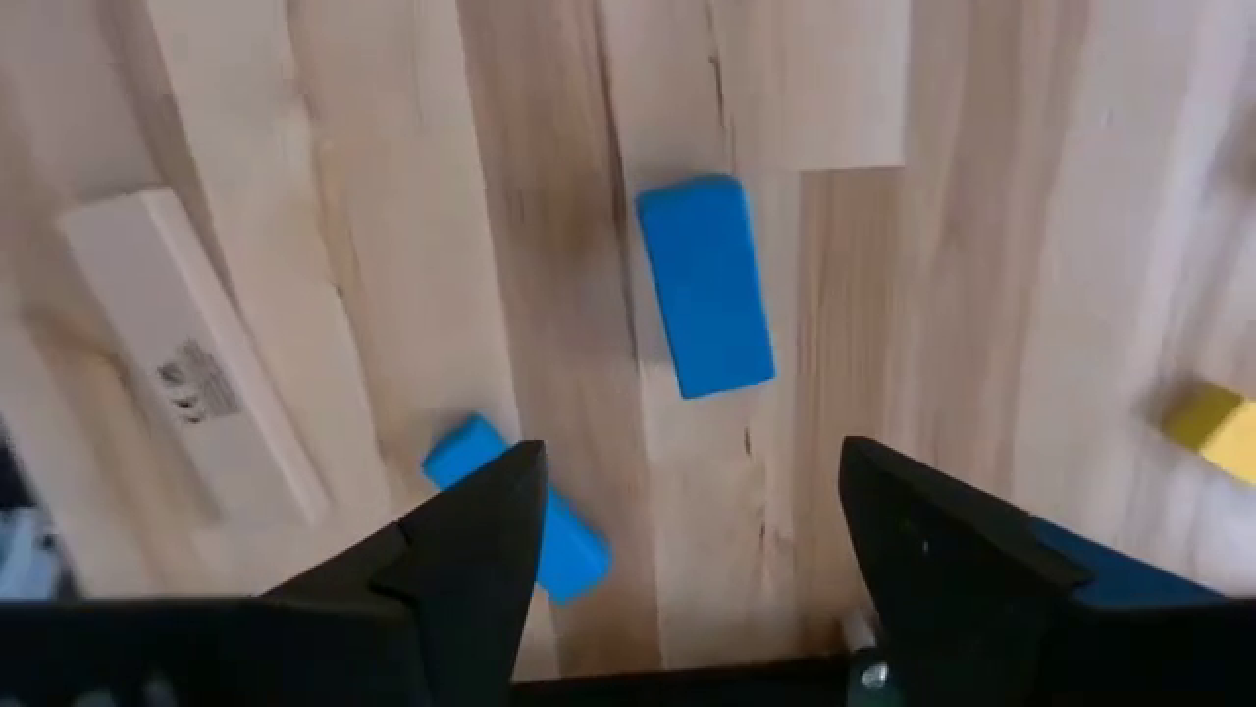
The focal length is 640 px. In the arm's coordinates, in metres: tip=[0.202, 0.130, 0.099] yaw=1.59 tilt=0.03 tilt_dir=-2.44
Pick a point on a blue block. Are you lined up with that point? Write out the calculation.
Blue block: pixel (701, 289)
Where the gripper would land: (682, 325)
Error right in the image ≈ 0.005 m
Error up in the image ≈ 0.011 m
Image right, in the arm's axes = (cos(yaw), sin(yaw)) = (cos(1.59), sin(1.59)) = (-0.019, 1.000)
Image up, in the arm's axes = (-sin(yaw), cos(yaw)) = (-1.000, -0.019)
Move = error right × image right + error up × image up = 0.005 × (-0.019, 1.000) + 0.011 × (-1.000, -0.019) = (-0.011, 0.005) m
Goal = tip + move = (0.202, 0.130) + (-0.011, 0.005) = (0.191, 0.135) m
Length of the move = √((-0.011)² + 0.005²) = 0.012 m
Lined up (within 0.02 m)? 0.012 < 0.02, so yes
